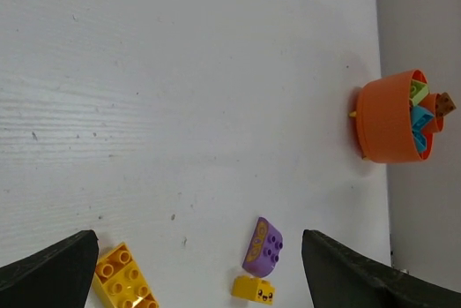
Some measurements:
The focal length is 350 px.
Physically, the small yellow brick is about 4 centimeters in length.
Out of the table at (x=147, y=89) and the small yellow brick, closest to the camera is the table.
